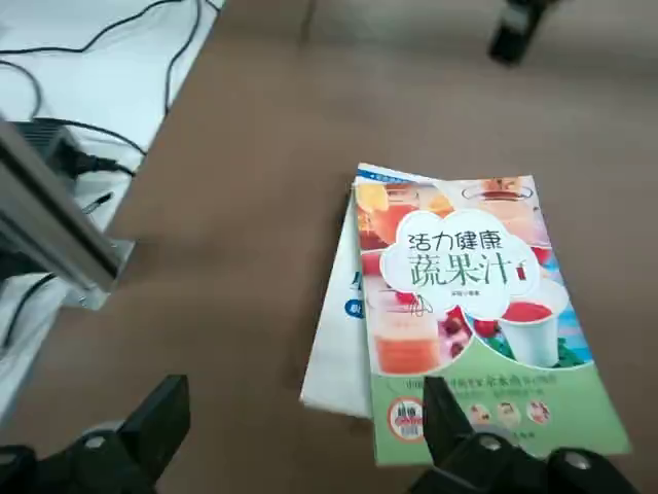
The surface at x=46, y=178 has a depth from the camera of 28.7cm.
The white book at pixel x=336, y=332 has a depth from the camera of 32.9cm.
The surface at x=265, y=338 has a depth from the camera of 36.8cm.
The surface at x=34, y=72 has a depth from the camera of 55.2cm.
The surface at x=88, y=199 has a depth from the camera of 44.4cm.
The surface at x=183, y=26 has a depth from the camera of 61.7cm.
